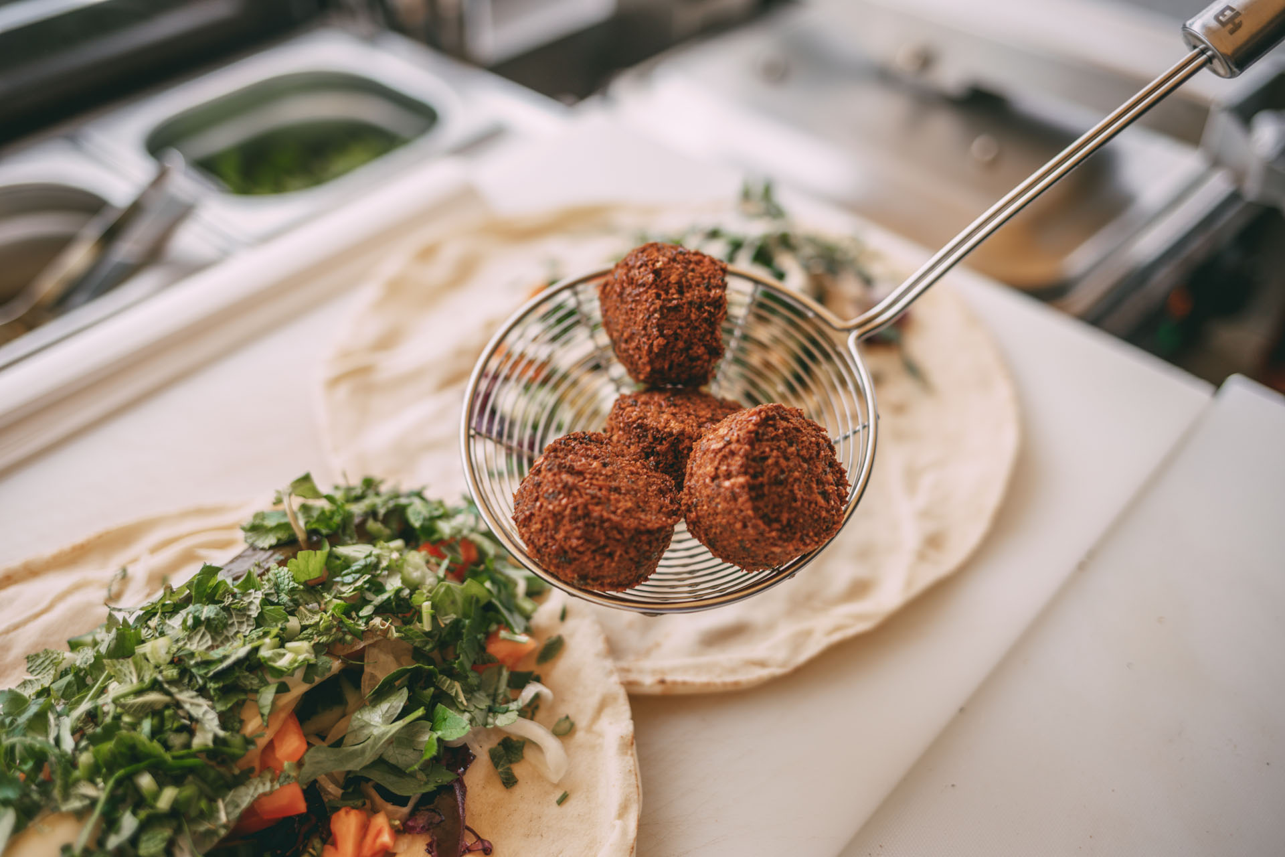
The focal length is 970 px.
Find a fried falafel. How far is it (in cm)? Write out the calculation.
Position in the image: (763, 487)
Endpoints: (695, 537), (829, 438)
Apparent size = sqrt((829 - 695)**2 + (537 - 438)**2) = 167 px
Real size ~ 4.4 cm
Depth = focal length * real size / apparent size = 970 * 4.4 / 167 = 25.6 cm
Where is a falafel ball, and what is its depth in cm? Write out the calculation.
Position in the image: (595, 513)
Endpoints: (530, 472), (662, 554)
Apparent size = sqrt((662 - 530)**2 + (554 - 472)**2) = 155 px
Real size ~ 4.1 cm
Depth = focal length * real size / apparent size = 970 * 4.1 / 155 = 25.7 cm
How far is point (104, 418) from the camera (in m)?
0.36
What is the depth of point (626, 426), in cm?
28.8
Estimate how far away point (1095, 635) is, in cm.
31.9
